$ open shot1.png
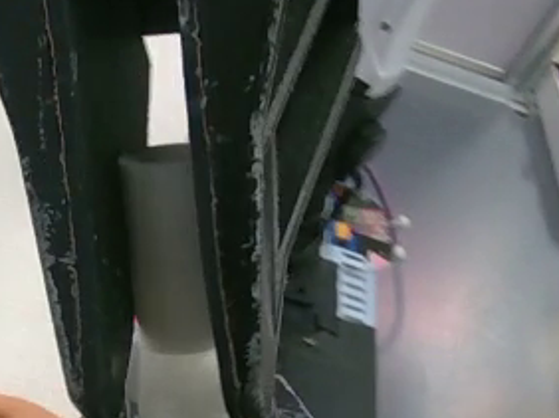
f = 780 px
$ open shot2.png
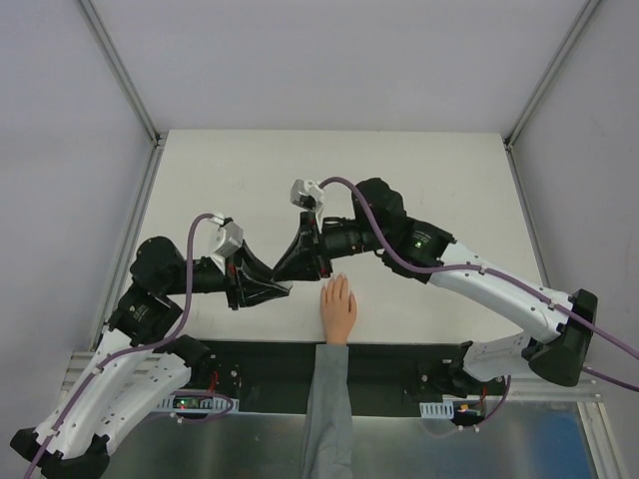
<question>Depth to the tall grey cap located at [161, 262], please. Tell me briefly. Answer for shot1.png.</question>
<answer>Maybe 11.1 centimeters.</answer>
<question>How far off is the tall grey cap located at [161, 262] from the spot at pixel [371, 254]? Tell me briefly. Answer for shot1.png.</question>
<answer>53.1 centimeters</answer>
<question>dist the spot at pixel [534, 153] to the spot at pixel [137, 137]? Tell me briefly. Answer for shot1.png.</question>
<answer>About 75.1 centimeters, straight-line.</answer>
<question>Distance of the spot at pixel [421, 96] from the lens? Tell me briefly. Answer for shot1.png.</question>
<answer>Roughly 81.8 centimeters.</answer>
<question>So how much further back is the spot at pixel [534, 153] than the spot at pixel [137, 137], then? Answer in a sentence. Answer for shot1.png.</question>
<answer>The spot at pixel [534, 153] is farther by 69.7 centimeters.</answer>
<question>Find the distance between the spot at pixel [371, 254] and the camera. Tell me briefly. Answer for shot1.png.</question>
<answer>Maybe 63.3 centimeters.</answer>
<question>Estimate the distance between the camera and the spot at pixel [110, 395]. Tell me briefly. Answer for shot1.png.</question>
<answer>Somewhere near 10.8 centimeters.</answer>
